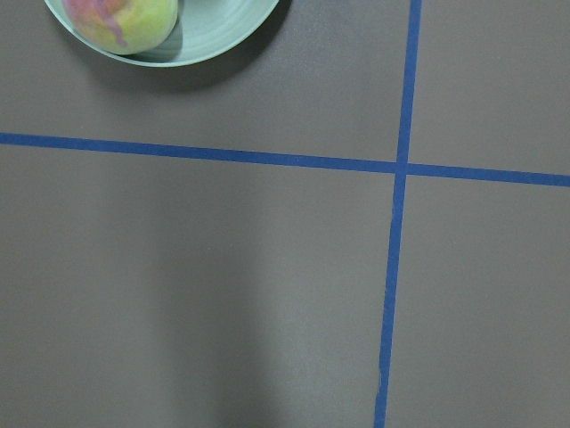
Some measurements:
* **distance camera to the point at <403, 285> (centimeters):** 37.4
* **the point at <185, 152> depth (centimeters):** 37.0
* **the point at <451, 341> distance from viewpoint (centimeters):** 37.7
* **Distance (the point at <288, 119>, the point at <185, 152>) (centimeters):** 9.7
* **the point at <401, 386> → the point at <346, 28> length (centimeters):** 32.9
